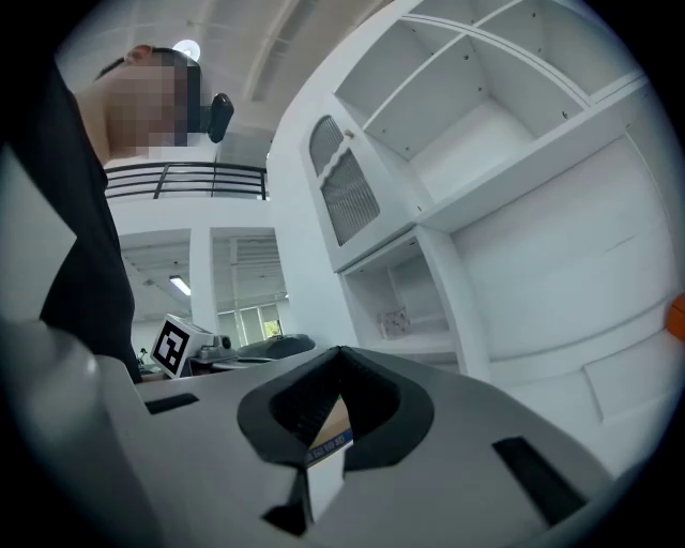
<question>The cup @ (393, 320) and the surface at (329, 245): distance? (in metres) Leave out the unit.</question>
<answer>0.351</answer>
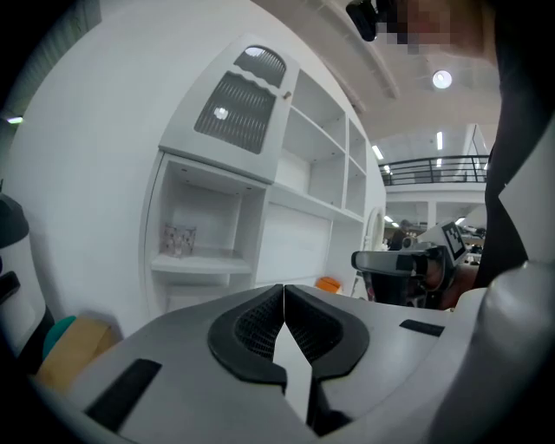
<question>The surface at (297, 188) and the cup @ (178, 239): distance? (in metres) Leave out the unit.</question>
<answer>0.633</answer>
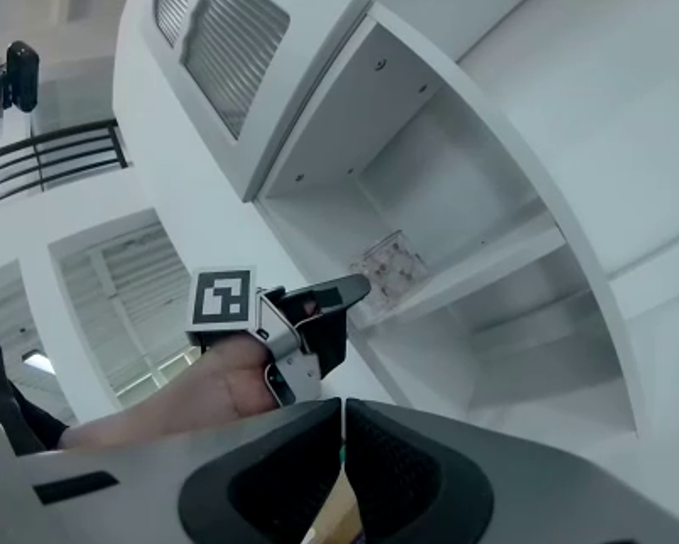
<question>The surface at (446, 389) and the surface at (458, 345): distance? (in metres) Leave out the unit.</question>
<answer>0.106</answer>
